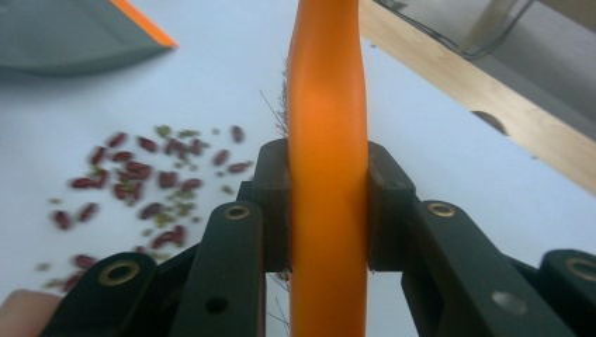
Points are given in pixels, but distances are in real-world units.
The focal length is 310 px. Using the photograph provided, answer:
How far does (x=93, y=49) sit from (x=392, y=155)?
0.299 metres

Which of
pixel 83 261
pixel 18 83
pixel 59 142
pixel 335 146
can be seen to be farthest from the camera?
pixel 18 83

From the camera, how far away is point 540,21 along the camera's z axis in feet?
4.193

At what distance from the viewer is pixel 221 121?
0.271 metres

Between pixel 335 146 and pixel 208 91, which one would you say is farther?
pixel 208 91

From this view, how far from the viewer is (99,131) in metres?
0.251

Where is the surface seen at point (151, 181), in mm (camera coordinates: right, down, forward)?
(-113, 11, 236)

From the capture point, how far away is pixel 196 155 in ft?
0.823

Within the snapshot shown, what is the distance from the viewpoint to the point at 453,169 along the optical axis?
27.8 cm

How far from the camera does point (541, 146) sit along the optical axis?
326 mm

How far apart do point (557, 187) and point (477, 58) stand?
1.267 metres

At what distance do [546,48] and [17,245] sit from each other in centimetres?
177.1

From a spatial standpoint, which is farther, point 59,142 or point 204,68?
point 204,68

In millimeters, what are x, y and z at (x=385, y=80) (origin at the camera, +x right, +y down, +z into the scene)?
(93, -93, 323)

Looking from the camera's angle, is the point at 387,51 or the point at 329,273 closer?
the point at 329,273

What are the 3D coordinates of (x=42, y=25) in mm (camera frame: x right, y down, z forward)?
(-249, -139, 297)

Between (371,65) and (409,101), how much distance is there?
0.059 meters

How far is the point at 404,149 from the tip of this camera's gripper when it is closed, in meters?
0.192

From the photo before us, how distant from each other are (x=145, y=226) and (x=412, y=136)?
24.1cm

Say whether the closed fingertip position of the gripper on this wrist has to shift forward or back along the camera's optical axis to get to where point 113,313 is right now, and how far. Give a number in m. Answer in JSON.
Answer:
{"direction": "back", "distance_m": 0.062}

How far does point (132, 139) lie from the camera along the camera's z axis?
0.251 m

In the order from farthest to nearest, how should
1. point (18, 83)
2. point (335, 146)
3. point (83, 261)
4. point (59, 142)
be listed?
point (18, 83), point (59, 142), point (83, 261), point (335, 146)

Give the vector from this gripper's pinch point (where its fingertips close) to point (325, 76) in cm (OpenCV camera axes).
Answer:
(-0.3, -2.7, -4.3)

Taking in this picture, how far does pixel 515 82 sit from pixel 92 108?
1.522 m

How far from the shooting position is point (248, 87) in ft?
0.964

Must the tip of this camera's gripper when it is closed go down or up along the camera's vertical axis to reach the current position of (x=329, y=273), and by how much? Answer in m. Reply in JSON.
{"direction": "down", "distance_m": 0.019}

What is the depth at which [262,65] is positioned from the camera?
31.0 cm
